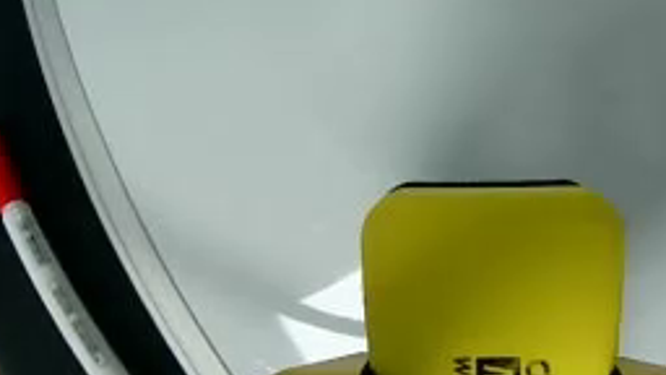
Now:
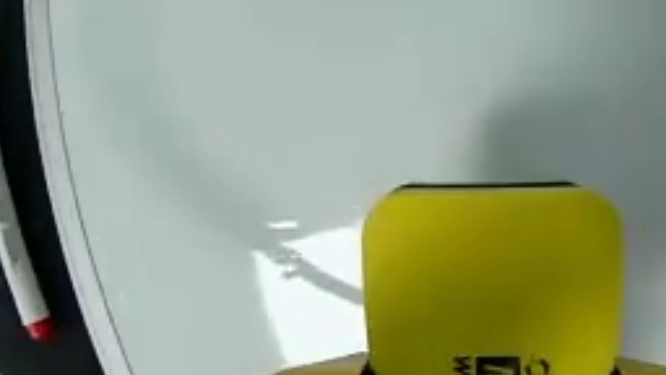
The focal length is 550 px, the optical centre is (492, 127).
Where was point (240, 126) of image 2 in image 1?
[345, 111]
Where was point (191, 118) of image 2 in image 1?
[283, 121]
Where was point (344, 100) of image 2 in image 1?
[455, 50]
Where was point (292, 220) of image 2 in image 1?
hidden
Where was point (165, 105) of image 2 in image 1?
[247, 117]
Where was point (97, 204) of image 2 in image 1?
[188, 255]
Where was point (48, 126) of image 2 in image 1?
[102, 190]
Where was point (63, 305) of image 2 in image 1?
out of view
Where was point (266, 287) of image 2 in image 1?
hidden
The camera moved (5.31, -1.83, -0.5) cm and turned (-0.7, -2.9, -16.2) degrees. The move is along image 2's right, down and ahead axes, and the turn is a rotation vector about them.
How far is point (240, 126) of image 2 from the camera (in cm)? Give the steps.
Match in image 1: (345, 111)
Lens distortion: too large to triangulate
Depth ≈ 17.7 cm
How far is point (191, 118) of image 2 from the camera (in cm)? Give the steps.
Match in image 1: (283, 121)
Lens distortion: too large to triangulate
Depth ≈ 17.7 cm
